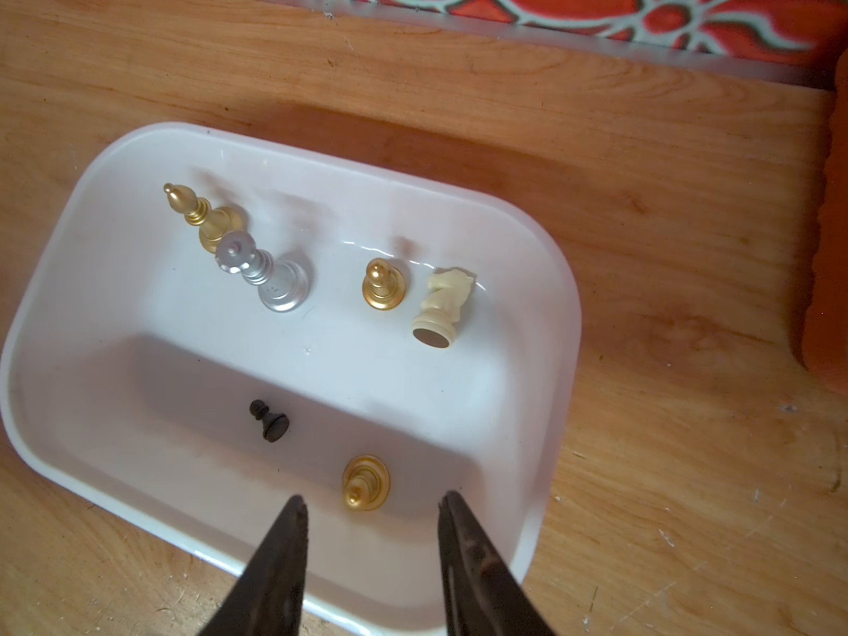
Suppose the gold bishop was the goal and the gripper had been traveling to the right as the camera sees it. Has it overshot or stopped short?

Overshot.

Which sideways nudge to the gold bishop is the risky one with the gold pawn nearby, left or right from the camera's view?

Right.

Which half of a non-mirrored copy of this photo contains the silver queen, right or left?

Left.

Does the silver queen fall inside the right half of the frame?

No.

